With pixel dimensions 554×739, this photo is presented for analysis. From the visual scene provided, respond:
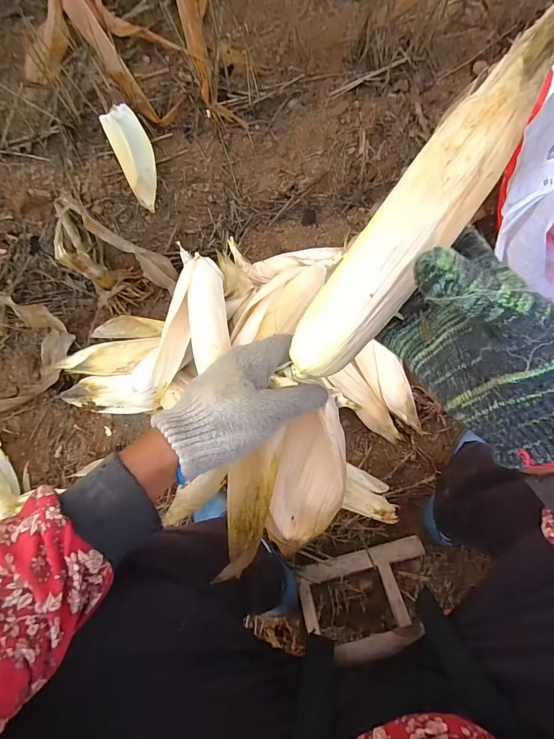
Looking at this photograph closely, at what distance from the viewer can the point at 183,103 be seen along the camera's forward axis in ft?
2.700

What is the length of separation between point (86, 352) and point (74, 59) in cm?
67.1

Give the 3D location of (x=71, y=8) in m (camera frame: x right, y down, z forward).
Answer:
(-0.429, -0.754, 0.796)

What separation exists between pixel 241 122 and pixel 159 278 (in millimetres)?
379

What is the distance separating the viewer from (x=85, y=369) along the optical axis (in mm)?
721

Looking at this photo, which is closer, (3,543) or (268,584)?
(3,543)

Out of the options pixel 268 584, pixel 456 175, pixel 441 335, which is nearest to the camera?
pixel 456 175

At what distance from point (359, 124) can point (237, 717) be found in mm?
959

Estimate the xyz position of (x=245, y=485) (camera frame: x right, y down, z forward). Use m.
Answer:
(-0.029, 0.107, 0.351)

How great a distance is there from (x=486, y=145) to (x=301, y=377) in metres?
0.184

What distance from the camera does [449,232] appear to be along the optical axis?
219 mm

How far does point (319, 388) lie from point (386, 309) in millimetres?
86

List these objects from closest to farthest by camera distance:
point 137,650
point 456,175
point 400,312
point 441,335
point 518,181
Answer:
point 456,175 → point 441,335 → point 400,312 → point 137,650 → point 518,181

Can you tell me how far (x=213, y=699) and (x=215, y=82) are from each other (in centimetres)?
100.0

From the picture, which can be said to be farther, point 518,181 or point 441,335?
point 518,181

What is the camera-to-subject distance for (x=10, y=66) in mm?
906

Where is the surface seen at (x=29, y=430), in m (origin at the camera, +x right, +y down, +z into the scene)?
(-0.498, 0.123, 0.766)

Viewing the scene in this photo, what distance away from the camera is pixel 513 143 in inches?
7.74

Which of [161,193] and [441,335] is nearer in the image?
[441,335]

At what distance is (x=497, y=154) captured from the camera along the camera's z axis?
19.8 centimetres

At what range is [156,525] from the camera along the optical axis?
0.264m

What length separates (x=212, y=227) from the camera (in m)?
0.801

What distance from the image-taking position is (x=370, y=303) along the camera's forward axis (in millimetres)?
243
